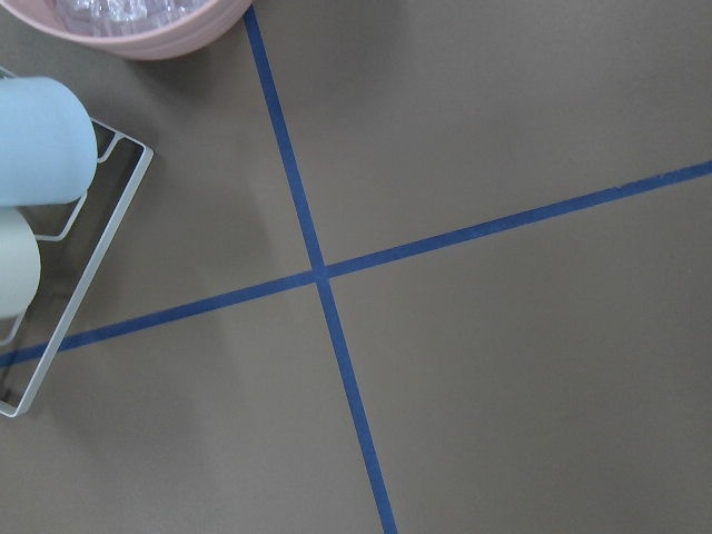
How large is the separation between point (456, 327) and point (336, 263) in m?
0.104

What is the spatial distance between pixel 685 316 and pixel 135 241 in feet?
1.388

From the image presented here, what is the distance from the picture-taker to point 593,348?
39.1cm

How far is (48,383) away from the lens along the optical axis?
396mm

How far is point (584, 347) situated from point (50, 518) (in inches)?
16.85

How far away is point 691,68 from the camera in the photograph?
39.5 cm

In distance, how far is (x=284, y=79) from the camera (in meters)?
0.400

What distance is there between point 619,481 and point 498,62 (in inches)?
13.01

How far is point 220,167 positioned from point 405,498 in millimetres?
289

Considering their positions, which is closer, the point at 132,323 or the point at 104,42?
the point at 104,42

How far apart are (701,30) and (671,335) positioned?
23.6 cm

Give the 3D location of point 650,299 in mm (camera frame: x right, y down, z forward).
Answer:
(222, 23, 391)

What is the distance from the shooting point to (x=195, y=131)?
40.0 cm

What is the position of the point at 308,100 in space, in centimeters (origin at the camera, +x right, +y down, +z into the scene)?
(-3.7, -13.1, 39.9)

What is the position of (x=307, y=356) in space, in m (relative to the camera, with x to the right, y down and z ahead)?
(-0.037, 0.066, 0.395)

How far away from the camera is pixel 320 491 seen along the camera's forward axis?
392mm

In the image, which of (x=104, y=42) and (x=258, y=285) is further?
(x=258, y=285)

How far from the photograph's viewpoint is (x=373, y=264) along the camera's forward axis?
0.395 m

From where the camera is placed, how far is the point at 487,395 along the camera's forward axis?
39.2 cm

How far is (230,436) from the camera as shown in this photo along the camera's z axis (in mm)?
394
